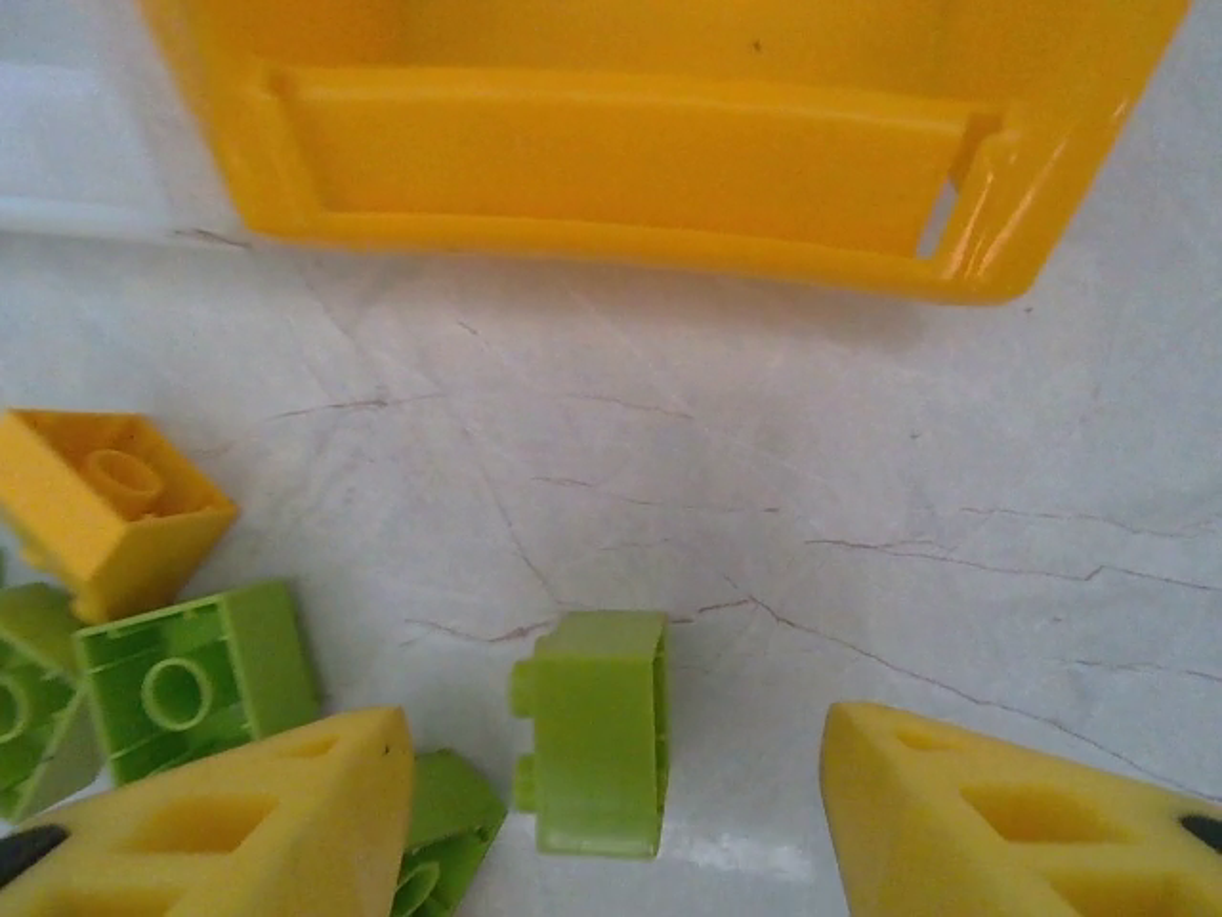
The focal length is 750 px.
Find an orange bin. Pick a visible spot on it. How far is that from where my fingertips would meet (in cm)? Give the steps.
Where the fingertips would meet: pixel (614, 744), depth ≈ 9.3 cm
Orange bin: pixel (778, 138), depth ≈ 9.7 cm
Forward = object depth - fingertip depth = 9.7 - 9.3 = 0.4 cm
Right of the fingertips ≈ 2.1 cm
Down from the fingertips ≈ -7.7 cm
Distance = √(forward² + right² + down²) = √(0.4² + 2.1² + (-7.7)²) = 8.0 cm
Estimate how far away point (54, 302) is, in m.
0.162
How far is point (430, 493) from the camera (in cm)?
15.0
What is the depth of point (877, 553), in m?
0.138
